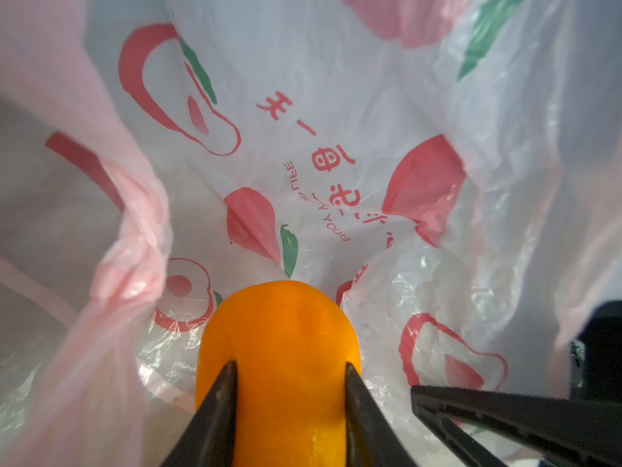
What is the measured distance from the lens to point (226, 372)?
0.275ft

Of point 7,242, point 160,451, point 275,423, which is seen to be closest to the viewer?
point 275,423

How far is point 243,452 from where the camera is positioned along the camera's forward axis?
2.93 inches

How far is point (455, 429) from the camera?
5.08 inches

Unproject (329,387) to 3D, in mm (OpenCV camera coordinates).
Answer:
(5, 44, 82)

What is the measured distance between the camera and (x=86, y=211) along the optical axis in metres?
0.144

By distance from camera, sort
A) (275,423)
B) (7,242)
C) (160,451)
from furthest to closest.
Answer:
(160,451) → (7,242) → (275,423)

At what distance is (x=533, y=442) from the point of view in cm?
10.1

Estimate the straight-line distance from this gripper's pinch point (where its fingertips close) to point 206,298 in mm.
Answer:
98

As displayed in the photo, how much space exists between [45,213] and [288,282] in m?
0.150

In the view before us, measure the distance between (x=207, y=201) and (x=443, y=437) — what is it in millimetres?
178

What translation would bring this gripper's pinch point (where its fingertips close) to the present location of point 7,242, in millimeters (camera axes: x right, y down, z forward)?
(-159, -45, 36)

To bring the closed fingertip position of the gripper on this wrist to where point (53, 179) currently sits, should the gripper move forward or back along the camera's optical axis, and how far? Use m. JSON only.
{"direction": "forward", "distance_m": 0.044}

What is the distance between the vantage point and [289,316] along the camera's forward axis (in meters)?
0.090

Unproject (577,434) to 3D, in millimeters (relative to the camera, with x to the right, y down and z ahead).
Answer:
(84, 59, 92)

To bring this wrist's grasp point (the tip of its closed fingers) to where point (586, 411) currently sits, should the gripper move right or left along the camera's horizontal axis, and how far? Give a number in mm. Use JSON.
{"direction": "right", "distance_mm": 100}

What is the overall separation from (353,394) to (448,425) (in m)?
0.083

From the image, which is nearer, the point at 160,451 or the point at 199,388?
the point at 199,388

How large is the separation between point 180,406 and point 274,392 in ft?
0.416

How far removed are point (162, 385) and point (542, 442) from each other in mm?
185

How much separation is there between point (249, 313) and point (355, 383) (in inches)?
1.57

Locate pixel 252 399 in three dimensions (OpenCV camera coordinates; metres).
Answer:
(-0.018, 0.047, 0.078)

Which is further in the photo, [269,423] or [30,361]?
[30,361]

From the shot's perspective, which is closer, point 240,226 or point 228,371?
point 228,371

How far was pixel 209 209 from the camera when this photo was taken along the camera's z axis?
17.2cm

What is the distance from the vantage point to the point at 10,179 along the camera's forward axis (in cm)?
13.2

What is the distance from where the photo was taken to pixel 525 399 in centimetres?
10.8
